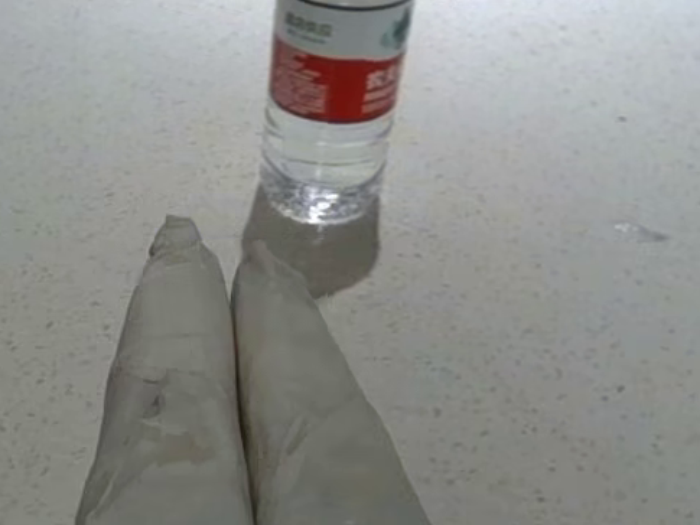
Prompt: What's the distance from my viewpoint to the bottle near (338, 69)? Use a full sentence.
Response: The bottle near (338, 69) appears at a camera distance of 42.9 centimeters.

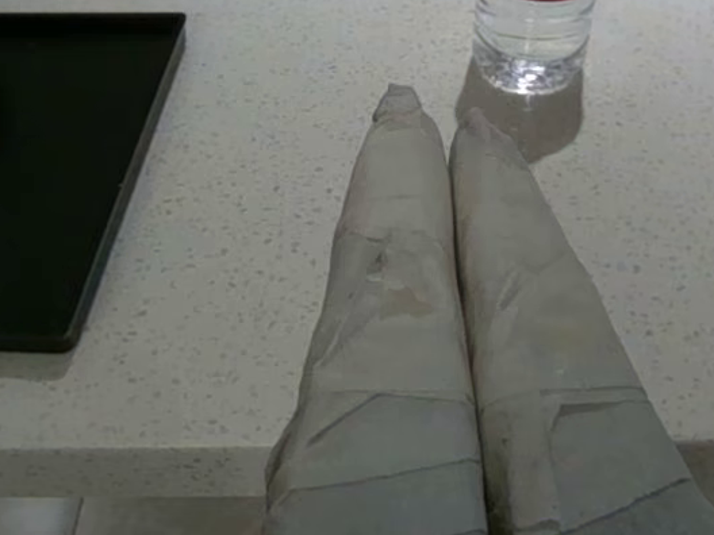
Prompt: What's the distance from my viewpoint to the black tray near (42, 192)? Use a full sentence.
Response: The black tray near (42, 192) appears at a camera distance of 41.7 centimeters.

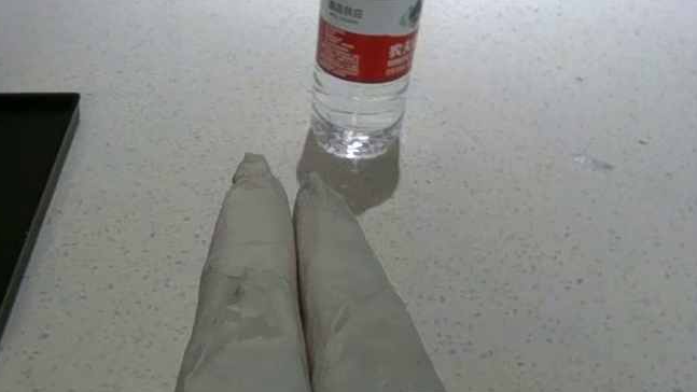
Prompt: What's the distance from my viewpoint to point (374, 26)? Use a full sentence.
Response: Point (374, 26) appears at a camera distance of 42.1 centimeters.

